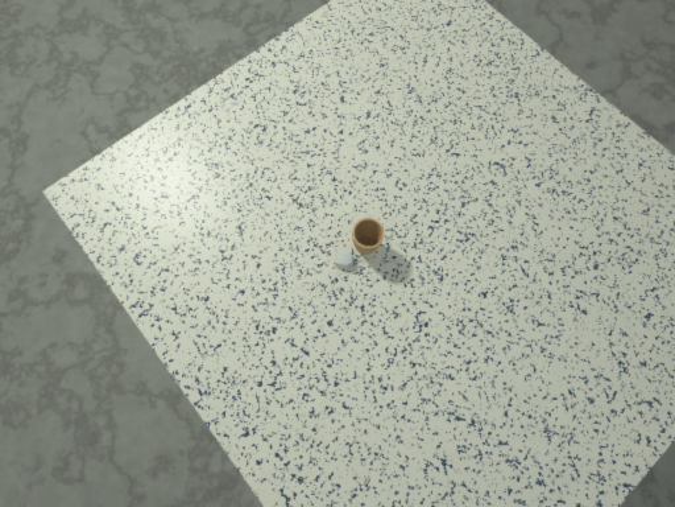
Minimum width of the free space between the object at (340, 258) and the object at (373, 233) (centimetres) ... 1.1
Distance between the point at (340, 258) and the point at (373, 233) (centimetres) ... 7.5
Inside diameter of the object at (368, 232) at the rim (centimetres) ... 4.7
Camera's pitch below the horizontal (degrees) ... 74
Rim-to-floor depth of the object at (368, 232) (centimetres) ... 6.7
